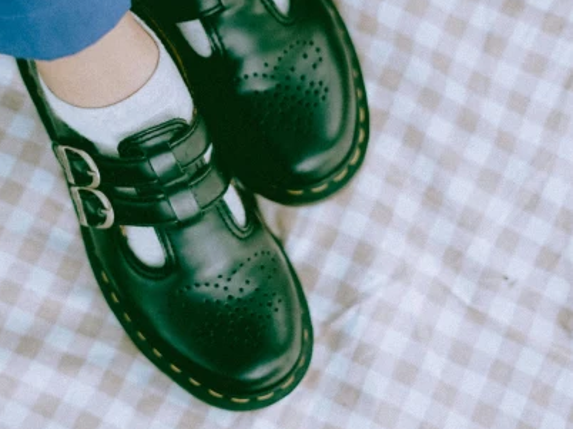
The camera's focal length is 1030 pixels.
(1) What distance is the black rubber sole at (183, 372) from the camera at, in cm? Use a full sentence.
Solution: Measured from the camera, the black rubber sole at (183, 372) is 60.8 cm away.
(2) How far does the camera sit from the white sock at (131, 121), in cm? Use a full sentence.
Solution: The white sock at (131, 121) is at a depth of 51.8 cm.
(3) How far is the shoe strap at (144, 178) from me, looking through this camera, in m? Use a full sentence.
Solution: The distance from the camera to the shoe strap at (144, 178) is 0.531 m.
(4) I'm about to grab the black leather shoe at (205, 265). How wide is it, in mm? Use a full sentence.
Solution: The width of the black leather shoe at (205, 265) is 99 mm.
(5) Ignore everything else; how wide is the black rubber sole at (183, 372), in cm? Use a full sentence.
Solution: The black rubber sole at (183, 372) is approximately 9.3 cm in width.
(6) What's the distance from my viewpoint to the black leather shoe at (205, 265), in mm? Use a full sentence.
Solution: Along the camera's viewing axis, the black leather shoe at (205, 265) is 574 mm out.
